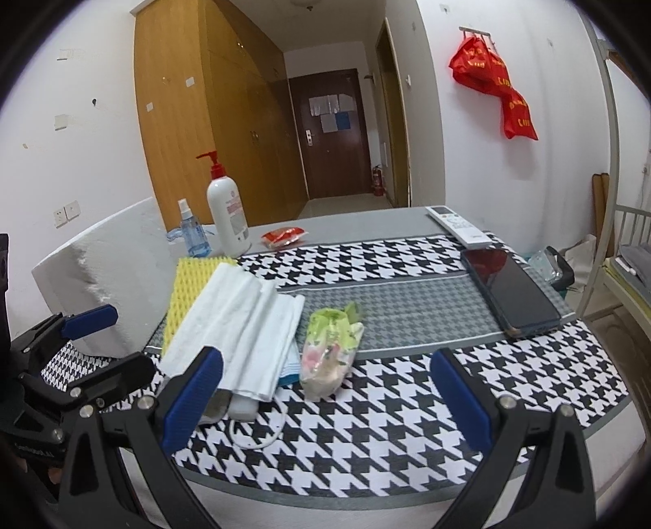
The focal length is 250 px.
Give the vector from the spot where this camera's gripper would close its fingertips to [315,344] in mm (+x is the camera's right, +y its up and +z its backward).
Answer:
(-9, -15, -55)

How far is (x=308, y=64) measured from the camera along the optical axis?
8.903 feet

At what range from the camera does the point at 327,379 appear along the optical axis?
167 millimetres

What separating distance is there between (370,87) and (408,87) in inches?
82.82

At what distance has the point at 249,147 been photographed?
67.71 inches

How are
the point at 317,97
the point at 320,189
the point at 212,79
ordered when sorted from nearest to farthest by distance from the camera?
the point at 212,79
the point at 317,97
the point at 320,189

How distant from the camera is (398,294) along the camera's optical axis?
0.894 feet

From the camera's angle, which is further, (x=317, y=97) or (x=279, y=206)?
(x=317, y=97)

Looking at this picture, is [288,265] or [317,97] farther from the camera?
[317,97]

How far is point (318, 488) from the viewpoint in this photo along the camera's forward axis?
0.11 meters

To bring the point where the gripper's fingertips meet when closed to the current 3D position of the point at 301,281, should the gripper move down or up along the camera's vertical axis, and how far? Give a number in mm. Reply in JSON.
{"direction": "up", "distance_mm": 30}

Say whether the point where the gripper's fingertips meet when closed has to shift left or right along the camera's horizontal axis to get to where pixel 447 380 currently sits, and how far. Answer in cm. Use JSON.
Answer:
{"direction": "right", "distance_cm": 4.9}

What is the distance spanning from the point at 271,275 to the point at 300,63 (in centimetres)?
398.5

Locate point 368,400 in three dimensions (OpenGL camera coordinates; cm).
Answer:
(3.2, -9.2, -16.7)

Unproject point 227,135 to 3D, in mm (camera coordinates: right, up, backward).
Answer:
(-651, 937, -1370)

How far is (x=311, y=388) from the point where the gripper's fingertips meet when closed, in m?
0.06

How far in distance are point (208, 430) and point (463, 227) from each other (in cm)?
42.8

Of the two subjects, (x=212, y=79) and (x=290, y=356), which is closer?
(x=290, y=356)

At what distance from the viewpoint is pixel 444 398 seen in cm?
8.8

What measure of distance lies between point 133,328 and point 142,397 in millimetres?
239

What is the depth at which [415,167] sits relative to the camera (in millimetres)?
1687

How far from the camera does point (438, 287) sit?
0.885ft

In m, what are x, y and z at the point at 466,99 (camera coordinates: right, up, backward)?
(0.716, 0.906, -0.874)

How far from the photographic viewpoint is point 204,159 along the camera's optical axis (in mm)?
1275

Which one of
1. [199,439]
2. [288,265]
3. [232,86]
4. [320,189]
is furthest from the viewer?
[320,189]

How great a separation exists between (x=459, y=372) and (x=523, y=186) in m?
1.58

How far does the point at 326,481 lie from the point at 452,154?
4.497 feet
